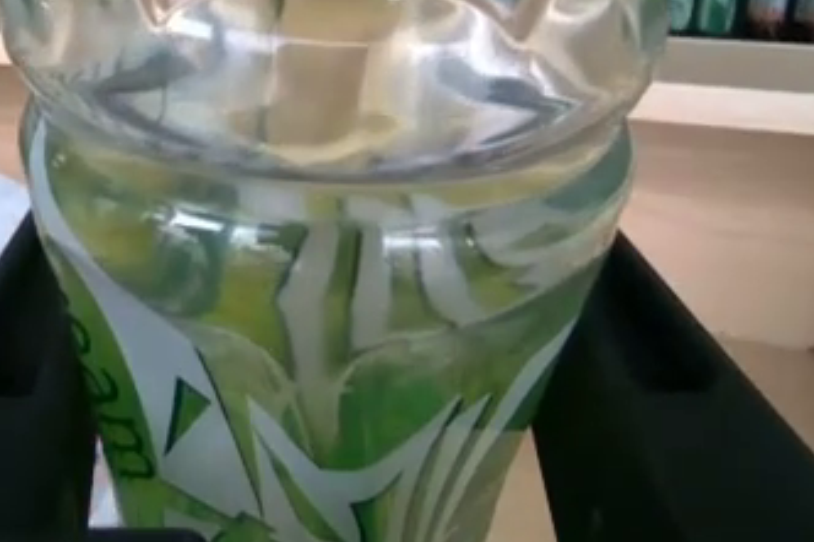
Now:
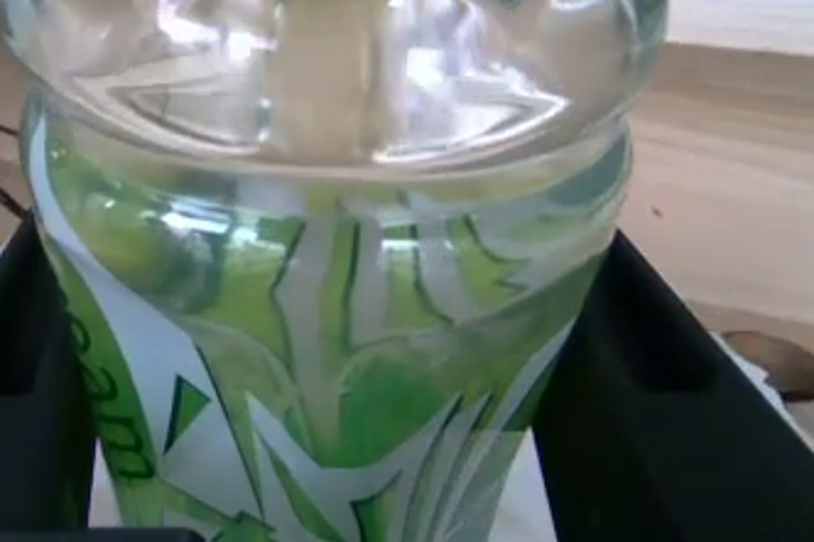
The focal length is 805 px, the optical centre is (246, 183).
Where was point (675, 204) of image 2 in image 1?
hidden
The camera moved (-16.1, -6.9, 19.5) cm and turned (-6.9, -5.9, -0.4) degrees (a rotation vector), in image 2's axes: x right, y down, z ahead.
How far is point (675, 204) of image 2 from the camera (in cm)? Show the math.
In image 1: hidden, so can't triangulate
Estimated depth ≈ 36.5 cm
